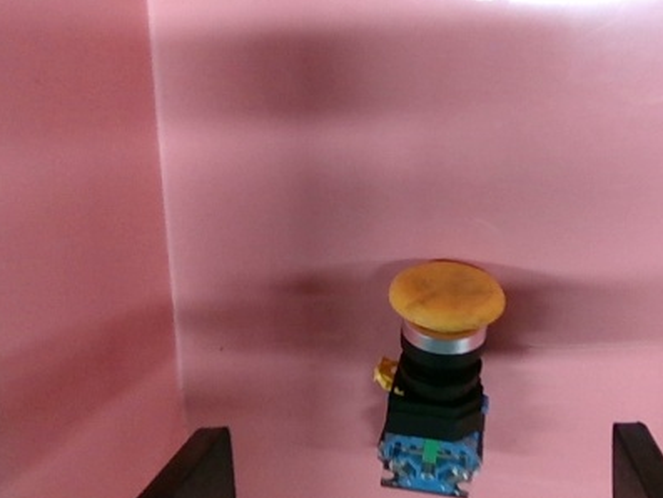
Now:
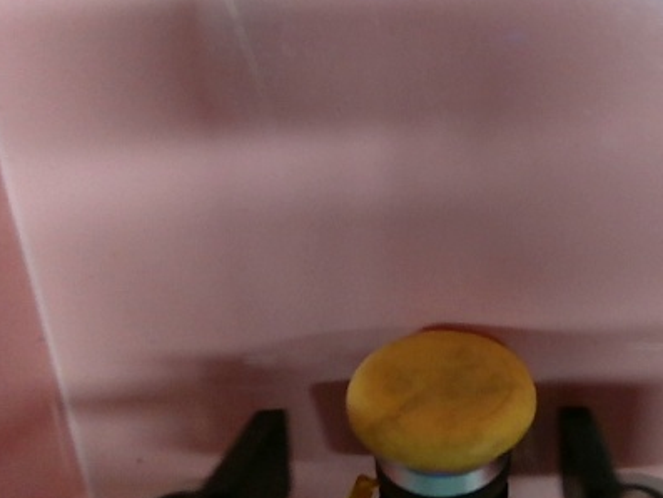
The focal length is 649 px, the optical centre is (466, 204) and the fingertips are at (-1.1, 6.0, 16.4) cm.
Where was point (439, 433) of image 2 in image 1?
[448, 310]
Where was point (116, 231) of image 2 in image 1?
[229, 185]
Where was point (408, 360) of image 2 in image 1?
[427, 274]
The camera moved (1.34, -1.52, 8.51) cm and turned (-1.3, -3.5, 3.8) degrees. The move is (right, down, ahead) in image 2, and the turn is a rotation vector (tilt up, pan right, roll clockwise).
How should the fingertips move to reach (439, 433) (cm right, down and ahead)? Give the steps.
Match in image 1: (448, 310)
Lens distortion: small
With the camera's turn undone = (448, 310) rotated by (1.3, 3.5, -3.8) degrees = (494, 295)
Parallax in y = 295 - 433 = -138 px
Pixels from centre = 295 - 204 = 91 px
Depth = (focal length · move down - pixels from centre · move ahead) / parallax = (649 · (-1.52) - 91 · 8.51) / (-138) = (-986.48 - 774.41) / (-138) = -1760.89 / (-138) = 12.8 cm
Right of the camera = (x - centre x) · depth / focal length = (439 - 466) · 12.8 / 649 = -0.5 cm
Down from the camera = (y - centre y) · depth / focal length = (433 - 204) · 12.8 / 649 = 4.5 cm
Offset = (right, down, depth) - fingertips = (-0.5, 4.5, 12.8) - (-1.1, 6.0, 16.4) = (0.6, -1.5, -3.6) cm
Between the fingers? no
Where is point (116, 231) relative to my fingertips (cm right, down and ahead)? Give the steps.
Match in image 1: (229, 185)
Lens distortion: small
With the camera's turn undone = (229, 185) rotated by (1.3, 3.5, -3.8) degrees = (272, 185)
Parallax in x = 272 - 116 = 156 px
Pixels from centre = 272 - 466 = -194 px
Depth = (focal length · move right - pixels from centre · move ahead) / parallax = (649 · 1.34 - (-194) · 8.51) / 156 = (869.66 - (-1650.94)) / 156 = 2520.6 / 156 = 16.2 cm
Right of the camera = (x - centre x) · depth / focal length = (116 - 466) · 16.2 / 649 = -8.7 cm
Down from the camera = (y - centre y) · depth / focal length = (231 - 204) · 16.2 / 649 = 0.7 cm
Offset = (right, down, depth) - fingertips = (-8.7, 0.7, 16.2) - (-1.1, 6.0, 16.4) = (-7.6, -5.3, -0.2) cm
Between the fingers? no
